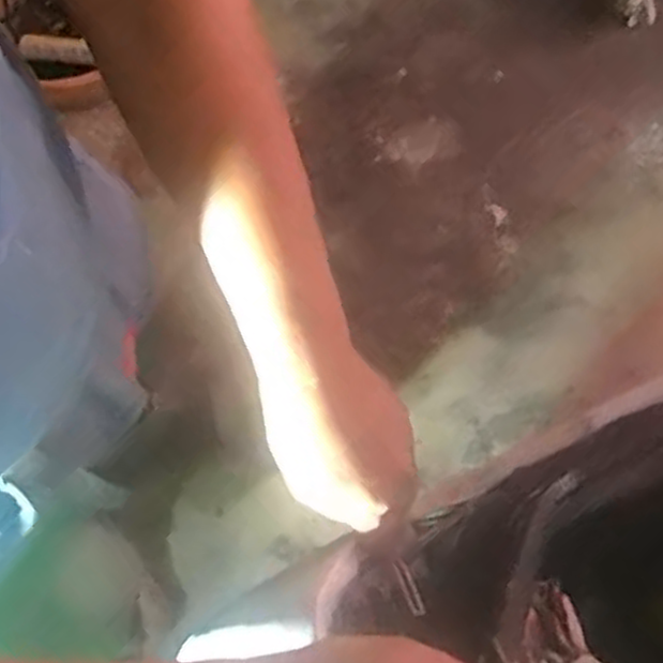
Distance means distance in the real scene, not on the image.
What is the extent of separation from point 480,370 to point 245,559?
0.511 m

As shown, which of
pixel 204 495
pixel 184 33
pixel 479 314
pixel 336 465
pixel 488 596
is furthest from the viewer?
pixel 479 314

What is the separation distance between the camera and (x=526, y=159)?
1612 millimetres

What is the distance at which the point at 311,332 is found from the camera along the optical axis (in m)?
0.453

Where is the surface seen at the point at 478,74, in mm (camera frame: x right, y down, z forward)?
(314, -550, 1660)

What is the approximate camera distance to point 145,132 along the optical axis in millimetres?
408

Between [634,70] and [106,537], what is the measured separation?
148.3cm

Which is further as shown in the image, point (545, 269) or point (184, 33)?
point (545, 269)

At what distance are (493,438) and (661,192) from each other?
0.669 m

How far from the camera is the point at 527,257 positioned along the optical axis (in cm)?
154.9

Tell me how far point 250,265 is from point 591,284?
4.090 feet

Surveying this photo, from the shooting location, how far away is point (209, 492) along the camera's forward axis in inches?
52.65

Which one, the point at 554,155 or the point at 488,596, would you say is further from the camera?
the point at 554,155

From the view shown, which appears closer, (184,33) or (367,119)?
(184,33)

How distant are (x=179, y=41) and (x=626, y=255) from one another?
1.387 m

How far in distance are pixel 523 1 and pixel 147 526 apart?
1.468m

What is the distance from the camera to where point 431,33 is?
5.535ft

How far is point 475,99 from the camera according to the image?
5.384 feet

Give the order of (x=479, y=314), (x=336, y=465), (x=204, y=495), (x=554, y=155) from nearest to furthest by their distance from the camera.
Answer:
(x=336, y=465), (x=204, y=495), (x=479, y=314), (x=554, y=155)

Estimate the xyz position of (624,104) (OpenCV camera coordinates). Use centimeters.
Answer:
(67.3, -52.2, 178.5)

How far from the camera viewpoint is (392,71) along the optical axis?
5.133 ft

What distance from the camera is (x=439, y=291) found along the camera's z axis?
4.875ft

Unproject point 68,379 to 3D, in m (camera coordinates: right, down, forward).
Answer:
(-0.139, 0.024, 0.428)
